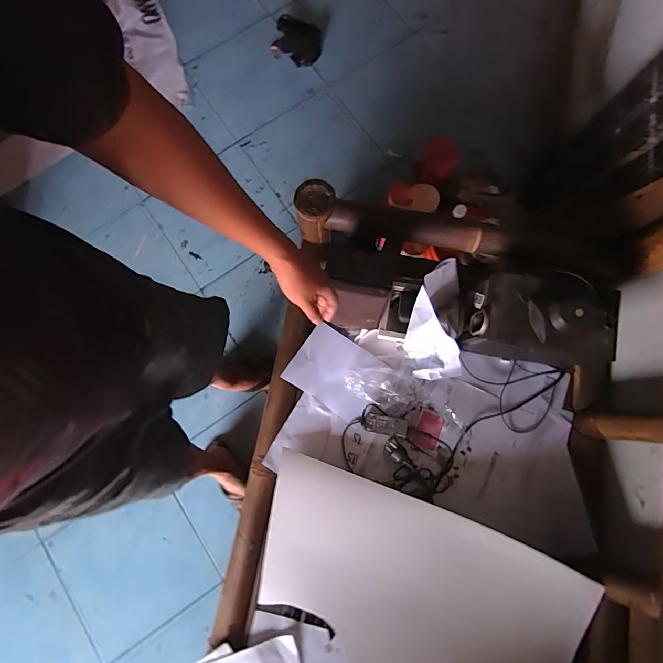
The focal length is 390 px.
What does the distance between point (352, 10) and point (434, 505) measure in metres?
1.72

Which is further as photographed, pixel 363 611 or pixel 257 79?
pixel 257 79

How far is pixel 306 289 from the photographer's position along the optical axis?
0.53m

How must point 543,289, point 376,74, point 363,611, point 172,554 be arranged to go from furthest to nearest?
point 376,74 > point 172,554 > point 363,611 > point 543,289

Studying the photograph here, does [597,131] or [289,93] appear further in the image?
[289,93]

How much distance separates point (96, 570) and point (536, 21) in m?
2.29

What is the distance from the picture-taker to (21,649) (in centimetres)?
109.8

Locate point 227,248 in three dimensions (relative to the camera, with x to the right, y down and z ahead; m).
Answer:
(-0.348, -0.278, 1.307)

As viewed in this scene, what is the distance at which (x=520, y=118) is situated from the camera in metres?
1.26

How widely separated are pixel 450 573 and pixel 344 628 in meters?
0.24

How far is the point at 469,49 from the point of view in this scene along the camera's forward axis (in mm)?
1446

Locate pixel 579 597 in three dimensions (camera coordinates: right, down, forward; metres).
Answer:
(0.440, 0.471, 0.692)

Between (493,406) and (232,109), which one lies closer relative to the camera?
(493,406)

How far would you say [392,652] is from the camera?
30.56 inches

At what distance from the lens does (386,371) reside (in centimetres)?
89.2

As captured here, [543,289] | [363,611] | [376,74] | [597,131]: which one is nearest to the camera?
[543,289]

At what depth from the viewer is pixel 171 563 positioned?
1.16m

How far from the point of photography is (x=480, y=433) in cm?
85.3

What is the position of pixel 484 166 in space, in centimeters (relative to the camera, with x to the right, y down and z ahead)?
(51.9, -56.2, 132.6)

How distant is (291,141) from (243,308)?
63.7 cm

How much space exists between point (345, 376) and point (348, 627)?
50.2cm

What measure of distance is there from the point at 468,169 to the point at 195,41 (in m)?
1.18

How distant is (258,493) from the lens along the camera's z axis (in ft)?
2.78
